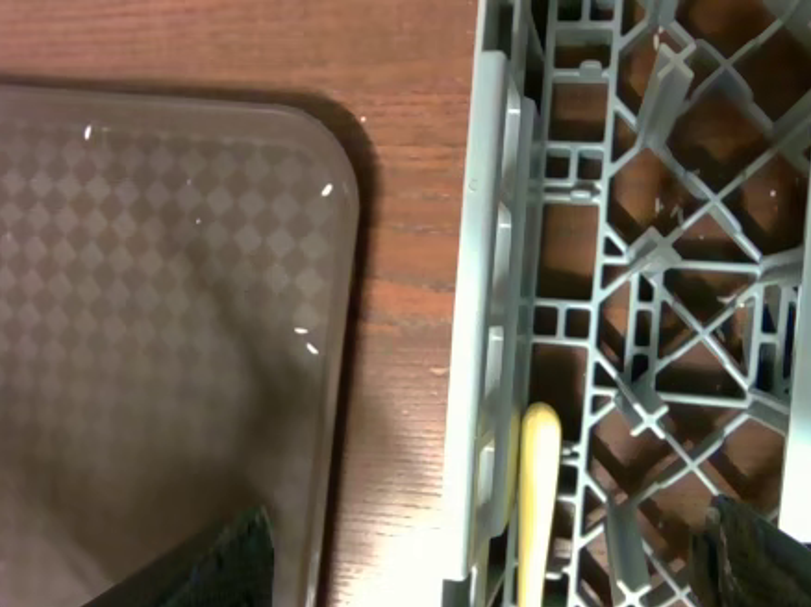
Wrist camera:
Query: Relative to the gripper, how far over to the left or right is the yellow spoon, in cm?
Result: 2.6 centimetres right
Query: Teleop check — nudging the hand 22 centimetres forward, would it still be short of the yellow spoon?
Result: no
